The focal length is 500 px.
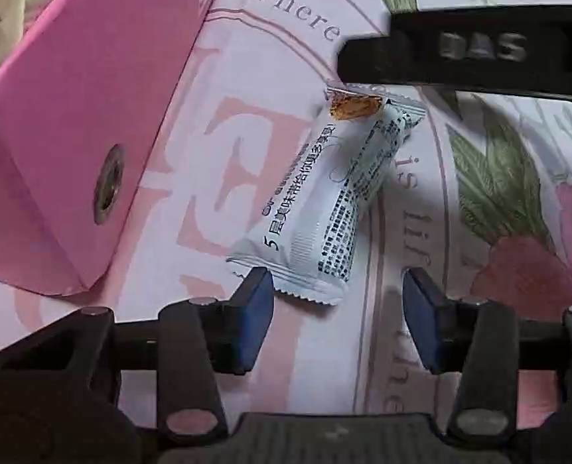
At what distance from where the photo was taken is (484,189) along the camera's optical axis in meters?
0.21

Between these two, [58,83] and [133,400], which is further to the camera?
[133,400]

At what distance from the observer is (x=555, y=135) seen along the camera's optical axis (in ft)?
0.78

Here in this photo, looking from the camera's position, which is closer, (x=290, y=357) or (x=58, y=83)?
(x=58, y=83)

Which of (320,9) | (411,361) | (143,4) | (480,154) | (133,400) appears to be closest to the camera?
(143,4)

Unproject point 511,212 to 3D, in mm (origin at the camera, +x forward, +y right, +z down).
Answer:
(207, 101, -7)

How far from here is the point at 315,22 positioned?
0.24 m

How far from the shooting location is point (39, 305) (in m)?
0.16

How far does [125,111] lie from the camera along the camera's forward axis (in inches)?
5.61

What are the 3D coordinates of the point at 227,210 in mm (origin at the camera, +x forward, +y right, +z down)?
(189, -23, -8)

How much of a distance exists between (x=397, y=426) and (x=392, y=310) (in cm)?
11.7

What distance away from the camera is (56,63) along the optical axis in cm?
8.6

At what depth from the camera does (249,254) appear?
0.570 feet

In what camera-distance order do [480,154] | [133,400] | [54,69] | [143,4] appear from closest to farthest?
1. [54,69]
2. [143,4]
3. [133,400]
4. [480,154]

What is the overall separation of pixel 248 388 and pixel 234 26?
0.17 metres

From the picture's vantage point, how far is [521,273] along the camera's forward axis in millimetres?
193

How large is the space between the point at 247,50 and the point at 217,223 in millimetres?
93

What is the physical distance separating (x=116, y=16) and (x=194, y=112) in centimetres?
9.9

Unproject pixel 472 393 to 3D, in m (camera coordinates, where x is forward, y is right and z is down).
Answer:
(0.069, 0.027, 0.025)

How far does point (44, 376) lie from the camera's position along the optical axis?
71 mm

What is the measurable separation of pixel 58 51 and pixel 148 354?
63 mm

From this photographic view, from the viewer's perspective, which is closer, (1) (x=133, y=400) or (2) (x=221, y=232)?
(1) (x=133, y=400)

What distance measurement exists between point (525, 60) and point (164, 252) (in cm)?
13.7
